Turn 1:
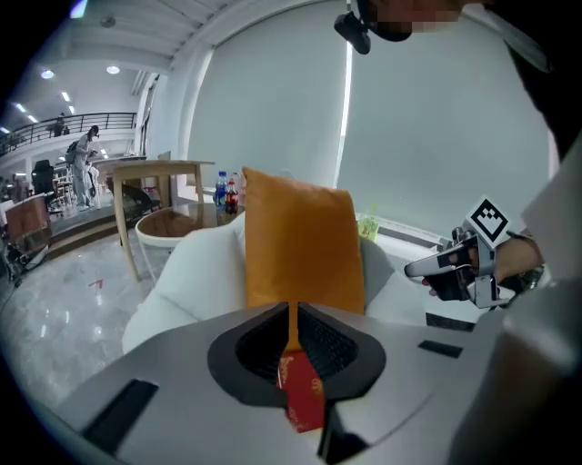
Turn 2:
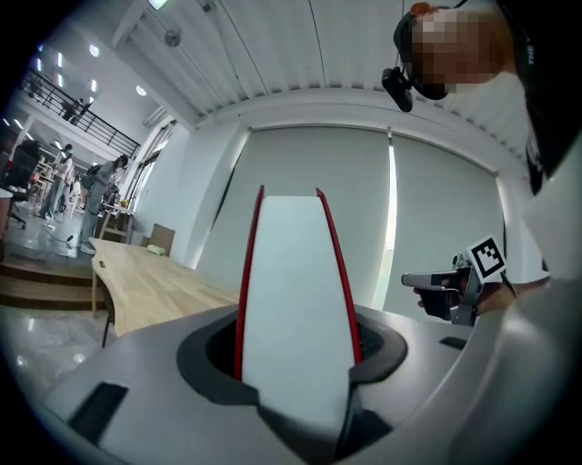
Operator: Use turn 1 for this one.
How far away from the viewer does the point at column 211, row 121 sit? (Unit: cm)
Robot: 105.1 centimeters.
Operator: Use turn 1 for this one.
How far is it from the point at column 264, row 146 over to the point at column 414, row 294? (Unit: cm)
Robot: 124.5 centimeters.
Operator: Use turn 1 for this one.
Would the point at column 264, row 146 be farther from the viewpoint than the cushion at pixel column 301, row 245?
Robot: Yes.
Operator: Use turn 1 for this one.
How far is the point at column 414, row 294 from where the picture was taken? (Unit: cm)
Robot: 40.1 centimeters.
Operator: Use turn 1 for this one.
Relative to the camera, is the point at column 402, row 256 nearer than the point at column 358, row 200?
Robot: Yes.
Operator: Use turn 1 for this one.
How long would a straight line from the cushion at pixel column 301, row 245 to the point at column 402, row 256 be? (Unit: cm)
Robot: 62.5 centimeters.
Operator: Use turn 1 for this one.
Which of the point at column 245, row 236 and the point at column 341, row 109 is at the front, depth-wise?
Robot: The point at column 245, row 236.
